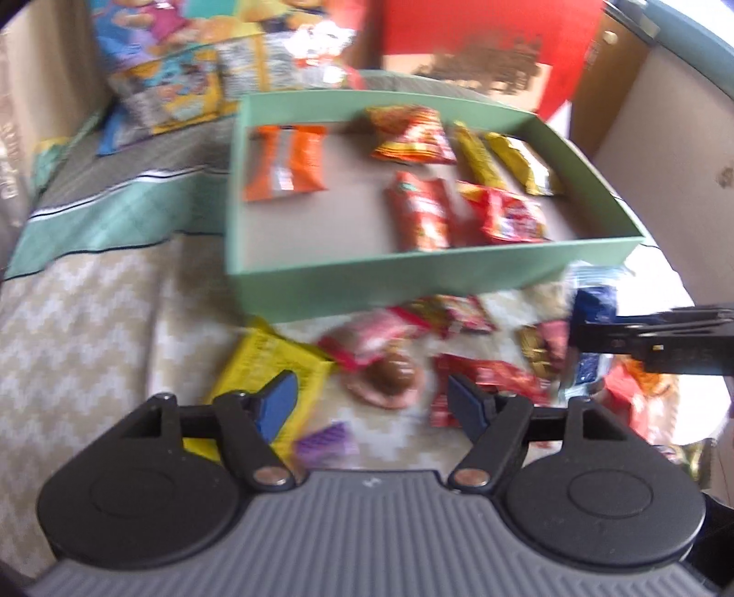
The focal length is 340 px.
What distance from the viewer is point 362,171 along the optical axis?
321 mm

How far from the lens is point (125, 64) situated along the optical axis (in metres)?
0.244

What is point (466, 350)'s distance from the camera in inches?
9.12

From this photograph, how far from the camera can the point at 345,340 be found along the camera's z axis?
0.672ft

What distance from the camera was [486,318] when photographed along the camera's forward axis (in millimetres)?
248

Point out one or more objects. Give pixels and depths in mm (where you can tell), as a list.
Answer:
- red foil packet (486,380)
- brown chocolate sweet (389,376): 202 mm
- yellow packet (270,362): 187 mm

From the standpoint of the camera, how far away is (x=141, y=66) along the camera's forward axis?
0.259 m

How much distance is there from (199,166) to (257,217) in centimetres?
10.4

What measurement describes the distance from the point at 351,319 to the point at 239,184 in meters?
0.132

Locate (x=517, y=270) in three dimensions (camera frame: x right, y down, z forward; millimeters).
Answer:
(112, -19, 243)

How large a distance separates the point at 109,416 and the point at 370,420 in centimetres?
17.4

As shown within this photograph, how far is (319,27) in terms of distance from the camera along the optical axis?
1.067ft

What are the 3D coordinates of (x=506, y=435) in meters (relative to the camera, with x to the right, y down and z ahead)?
(0.034, 0.035, 0.075)

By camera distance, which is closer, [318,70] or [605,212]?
[605,212]

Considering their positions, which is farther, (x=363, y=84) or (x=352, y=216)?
(x=363, y=84)

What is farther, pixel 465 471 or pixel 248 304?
pixel 248 304

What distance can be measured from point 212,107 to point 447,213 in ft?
1.032

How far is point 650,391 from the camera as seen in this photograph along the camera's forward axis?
21.4 cm
